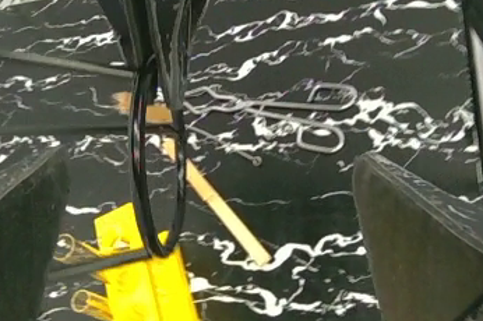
Question: How far in front of the end effector tip, along its axis, is the tan bristle brush near (x=205, y=196), in millimeters?
Answer: 197 millimeters

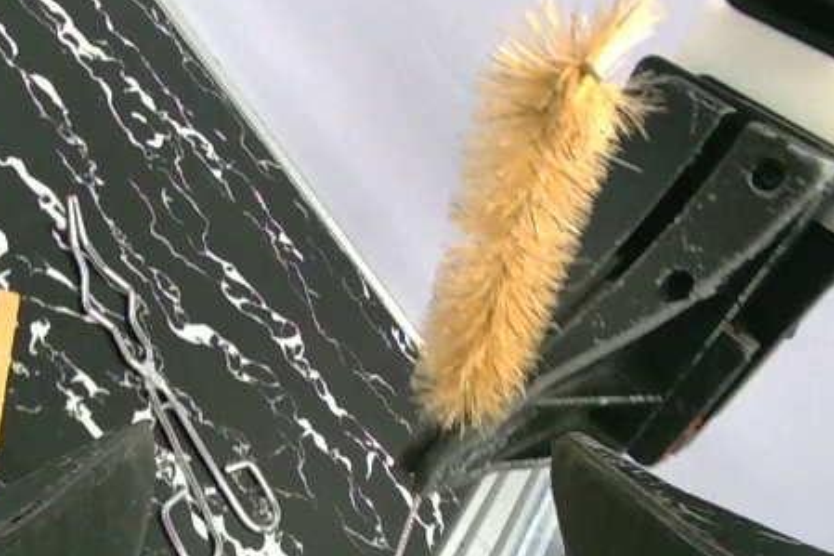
Question: How far in front of the end effector tip, along its axis, is the tan bristle brush, in millimeters?
Answer: 24 millimeters

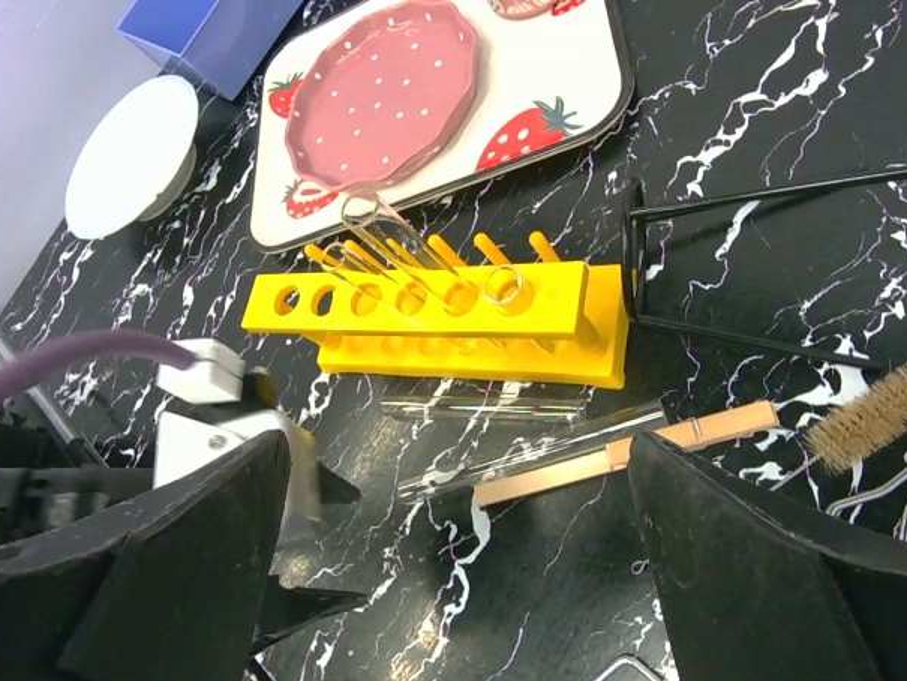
Question: How far in front of the end effector tip, along its axis, is the brush, in millimeters?
Answer: 84 millimeters

